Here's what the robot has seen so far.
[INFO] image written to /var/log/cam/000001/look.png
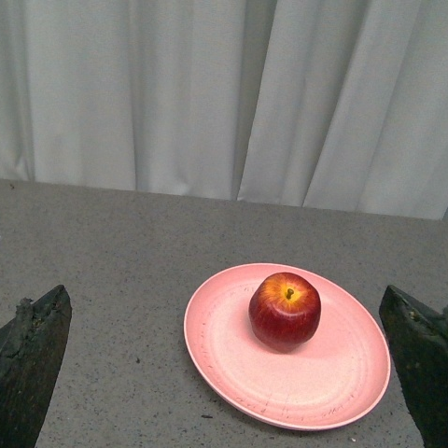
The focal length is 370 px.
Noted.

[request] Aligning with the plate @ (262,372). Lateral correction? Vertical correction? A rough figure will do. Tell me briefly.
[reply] Roughly 7cm to the right and 27cm down.
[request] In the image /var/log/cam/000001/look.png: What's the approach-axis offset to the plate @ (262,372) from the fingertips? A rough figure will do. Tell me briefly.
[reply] 19cm forward.
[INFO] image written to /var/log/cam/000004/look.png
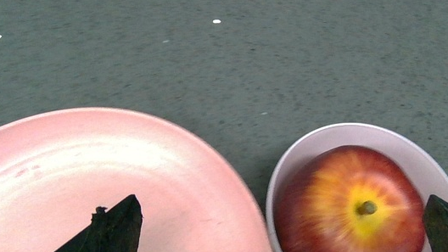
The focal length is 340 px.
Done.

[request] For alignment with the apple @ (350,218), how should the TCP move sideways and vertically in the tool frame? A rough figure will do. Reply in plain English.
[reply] 4cm to the right and 5cm down in the gripper's own frame.
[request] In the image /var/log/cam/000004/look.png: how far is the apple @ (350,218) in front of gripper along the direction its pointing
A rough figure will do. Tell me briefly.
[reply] It's 5cm.
